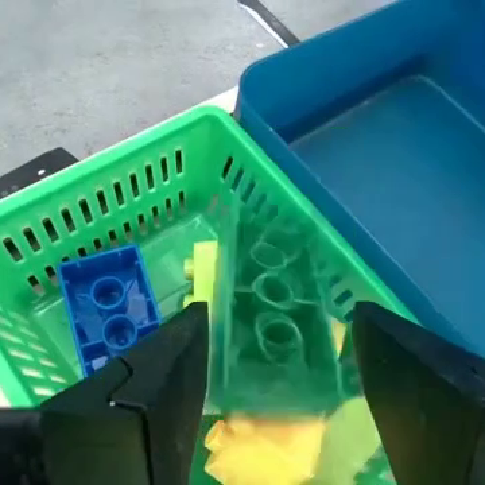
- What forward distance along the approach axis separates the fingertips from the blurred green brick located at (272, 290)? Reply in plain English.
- About 3.0 centimetres along the axis.
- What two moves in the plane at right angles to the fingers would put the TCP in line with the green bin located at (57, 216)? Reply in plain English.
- About 7.8 centimetres to the left and 1.2 centimetres up.
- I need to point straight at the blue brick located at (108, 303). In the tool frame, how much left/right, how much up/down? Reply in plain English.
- The alignment correction needed for the blue brick located at (108, 303) in the end effector's frame is 6.3 centimetres to the left and 2.2 centimetres down.
